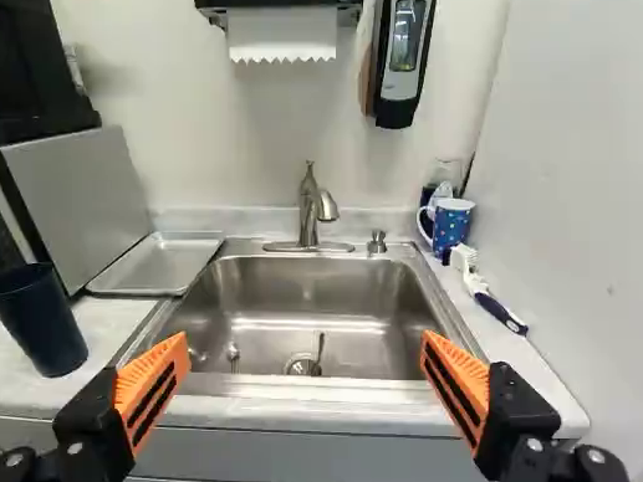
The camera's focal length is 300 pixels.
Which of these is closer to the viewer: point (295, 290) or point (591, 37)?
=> point (591, 37)
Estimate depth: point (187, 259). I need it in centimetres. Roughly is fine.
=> 73cm
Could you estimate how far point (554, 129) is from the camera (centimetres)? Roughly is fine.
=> 50cm
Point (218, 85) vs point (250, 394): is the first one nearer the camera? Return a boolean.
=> false
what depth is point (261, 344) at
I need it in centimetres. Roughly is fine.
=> 74cm
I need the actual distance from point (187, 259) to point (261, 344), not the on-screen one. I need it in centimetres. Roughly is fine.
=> 29cm
